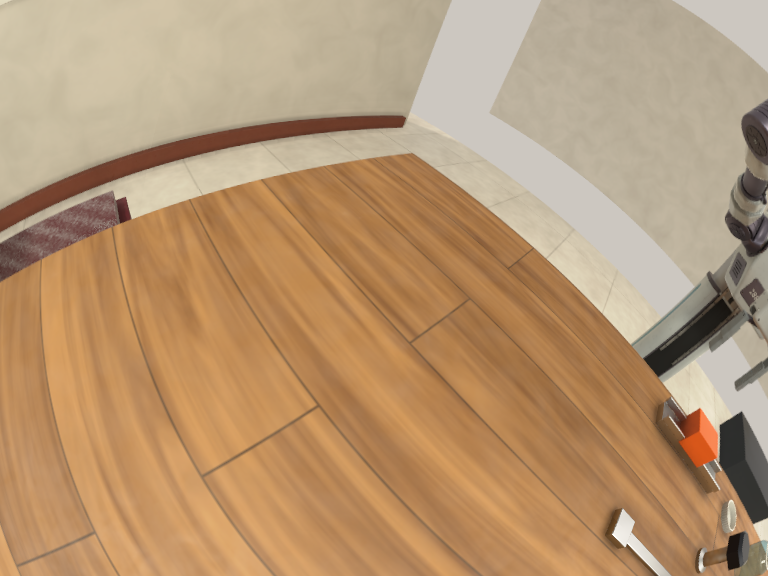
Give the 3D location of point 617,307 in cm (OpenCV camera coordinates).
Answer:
(186.5, 15.6, 203.6)

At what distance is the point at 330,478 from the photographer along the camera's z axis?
238 mm

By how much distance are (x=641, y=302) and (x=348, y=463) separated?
10.389 feet

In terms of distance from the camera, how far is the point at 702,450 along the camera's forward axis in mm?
296

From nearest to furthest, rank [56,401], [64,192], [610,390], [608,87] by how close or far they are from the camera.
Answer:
[56,401], [610,390], [64,192], [608,87]

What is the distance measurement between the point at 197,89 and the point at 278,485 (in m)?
2.19

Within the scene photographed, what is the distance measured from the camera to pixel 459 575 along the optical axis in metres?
0.20

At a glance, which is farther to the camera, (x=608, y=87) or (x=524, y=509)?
(x=608, y=87)

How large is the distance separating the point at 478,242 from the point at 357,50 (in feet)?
7.80

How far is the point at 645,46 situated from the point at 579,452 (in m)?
5.98

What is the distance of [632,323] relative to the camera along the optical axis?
6.469 ft

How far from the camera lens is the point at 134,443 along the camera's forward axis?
19.5 centimetres

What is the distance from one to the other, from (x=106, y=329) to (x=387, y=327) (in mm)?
328

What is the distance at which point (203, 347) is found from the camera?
28.0 centimetres

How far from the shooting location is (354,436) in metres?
0.27

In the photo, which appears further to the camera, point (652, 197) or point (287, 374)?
point (652, 197)

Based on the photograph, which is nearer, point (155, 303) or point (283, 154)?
point (155, 303)

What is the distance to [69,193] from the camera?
118.5 cm

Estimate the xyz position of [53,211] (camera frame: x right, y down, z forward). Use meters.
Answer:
(-1.990, -0.461, 1.102)

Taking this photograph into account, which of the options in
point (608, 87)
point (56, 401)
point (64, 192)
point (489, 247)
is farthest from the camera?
point (608, 87)

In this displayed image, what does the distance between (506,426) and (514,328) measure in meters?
0.15

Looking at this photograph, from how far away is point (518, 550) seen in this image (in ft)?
0.72

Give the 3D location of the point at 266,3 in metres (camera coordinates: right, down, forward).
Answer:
(-0.732, -1.773, 1.297)
